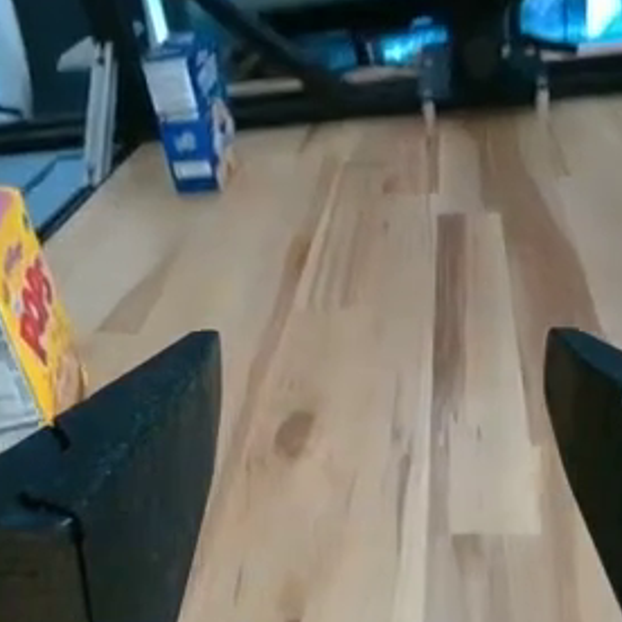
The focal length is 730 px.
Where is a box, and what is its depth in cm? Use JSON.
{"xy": [181, 61], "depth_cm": 58.3}
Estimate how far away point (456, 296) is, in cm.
43.6
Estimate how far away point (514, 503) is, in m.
0.297
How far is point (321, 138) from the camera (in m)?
0.717
